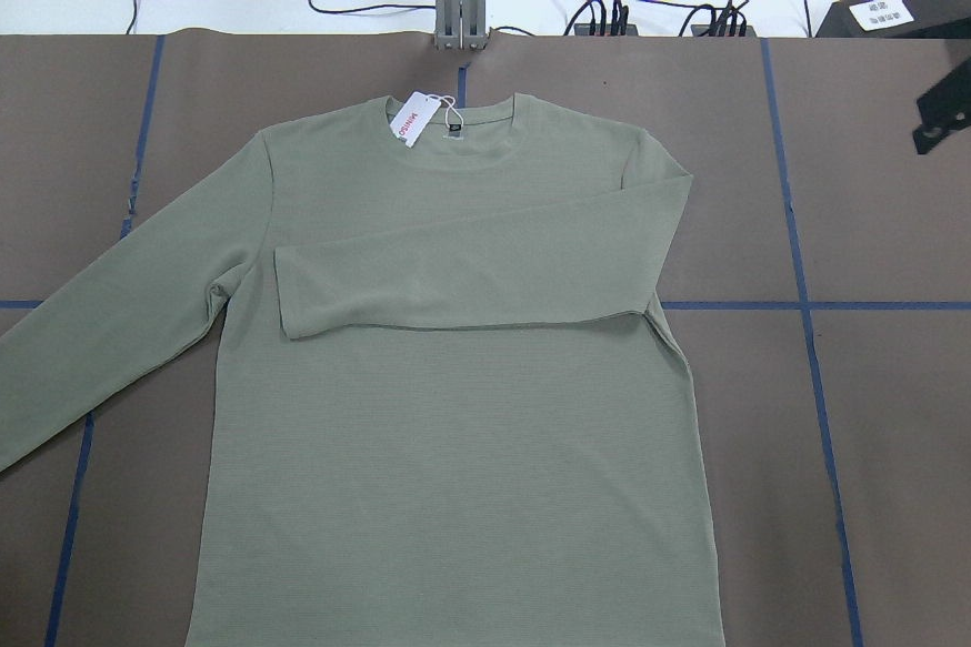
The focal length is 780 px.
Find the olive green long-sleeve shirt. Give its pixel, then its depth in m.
(523, 320), 0.888 m
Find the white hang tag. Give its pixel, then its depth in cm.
(417, 113), 98.4 cm
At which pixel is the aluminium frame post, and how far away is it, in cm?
(461, 24), 99.0 cm
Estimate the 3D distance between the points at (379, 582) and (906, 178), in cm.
80.8
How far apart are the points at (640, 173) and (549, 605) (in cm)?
52.5
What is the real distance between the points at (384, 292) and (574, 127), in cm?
33.4
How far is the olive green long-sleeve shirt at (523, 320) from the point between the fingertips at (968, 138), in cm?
44.8
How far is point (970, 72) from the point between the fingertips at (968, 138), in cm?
11.7
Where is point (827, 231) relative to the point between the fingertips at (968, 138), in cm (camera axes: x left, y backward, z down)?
-1.3, -29.2, 1.4
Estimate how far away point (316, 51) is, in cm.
102.8
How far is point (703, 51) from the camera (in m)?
1.033
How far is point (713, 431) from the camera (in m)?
0.848
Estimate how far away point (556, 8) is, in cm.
120.3
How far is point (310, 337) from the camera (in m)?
0.878
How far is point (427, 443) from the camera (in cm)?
84.0
